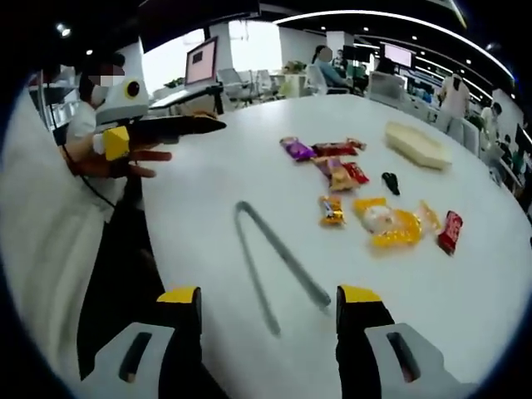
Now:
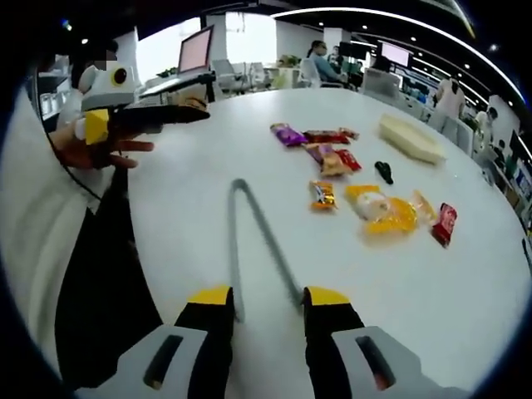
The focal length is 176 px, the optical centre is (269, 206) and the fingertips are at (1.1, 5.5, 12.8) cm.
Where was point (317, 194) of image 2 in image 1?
[326, 210]
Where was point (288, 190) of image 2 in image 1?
[298, 206]
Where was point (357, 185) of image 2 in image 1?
[364, 199]
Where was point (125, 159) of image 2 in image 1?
[142, 168]
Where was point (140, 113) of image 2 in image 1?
[155, 124]
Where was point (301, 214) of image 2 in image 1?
[312, 229]
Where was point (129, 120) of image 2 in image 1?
[145, 132]
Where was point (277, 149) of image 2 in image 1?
[287, 163]
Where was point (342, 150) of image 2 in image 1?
[349, 163]
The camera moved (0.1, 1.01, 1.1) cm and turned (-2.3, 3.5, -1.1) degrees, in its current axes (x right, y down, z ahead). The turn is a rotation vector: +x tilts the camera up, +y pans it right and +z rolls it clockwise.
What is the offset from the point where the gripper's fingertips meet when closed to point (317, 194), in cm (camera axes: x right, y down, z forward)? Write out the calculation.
Same point in image 1: (326, 210)
Lens distortion: small
Corrected for the turn = (326, 210) rotated by (2.3, -3.5, 1.1) degrees = (314, 204)
Shift in y = 204 − 194 = 10 px
Pixels from centre = 204 − 206 = -2 px
Depth = (focal length × move down − pixels from centre × move ahead) ÷ shift = (176 × 1.01 − (-2) × 1.1) ÷ 10 = (177.76 − (-2.2)) ÷ 10 = 179.96 ÷ 10 = 18.0 cm
Right of the camera = (x − centre x) × depth ÷ focal length = (317 − 269) × 18.0 ÷ 176 = 4.9 cm
Down from the camera = (y − centre y) × depth ÷ focal length = (194 − 206) × 18.0 ÷ 176 = -1.2 cm
From the fingertips = (right, down, depth) − fingertips = (4.9, -1.2, 18.0) − (1.1, 5.5, 12.8) = (3.8, -6.7, 5.2) cm
Between the fingers? no
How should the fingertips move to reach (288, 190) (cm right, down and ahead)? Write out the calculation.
Same point in image 1: (298, 206)
Lens distortion: small
Corrected for the turn = (298, 206) rotated by (2.3, -3.5, 1.1) degrees = (287, 199)
Shift in y = 199 − 190 = 9 px, too small to triangulate
Depth ≈ 19.5 cm
Right of the camera = (x − centre x) × depth ÷ focal length = (288 − 269) × 19.5 ÷ 176 = 2.1 cm
Down from the camera = (y − centre y) × depth ÷ focal length = (190 − 206) × 19.5 ÷ 176 = -1.8 cm
From the fingertips = (right, down, depth) − fingertips = (2.1, -1.8, 19.5) − (1.1, 5.5, 12.8) = (1.0, -7.3, 6.7) cm
Between the fingers? no
